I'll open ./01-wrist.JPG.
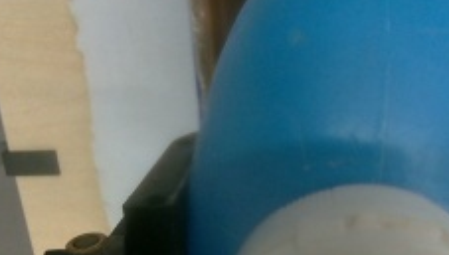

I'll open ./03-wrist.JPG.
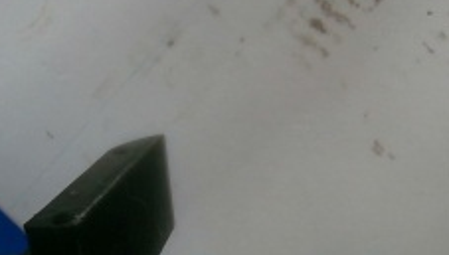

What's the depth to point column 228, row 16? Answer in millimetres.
approximately 252 millimetres

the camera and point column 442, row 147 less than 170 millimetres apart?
no

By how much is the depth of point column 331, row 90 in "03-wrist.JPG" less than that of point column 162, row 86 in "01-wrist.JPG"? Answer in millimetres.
79 millimetres

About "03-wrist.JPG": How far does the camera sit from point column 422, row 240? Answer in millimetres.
approximately 246 millimetres

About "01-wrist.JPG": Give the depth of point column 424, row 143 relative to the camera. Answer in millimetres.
approximately 64 millimetres

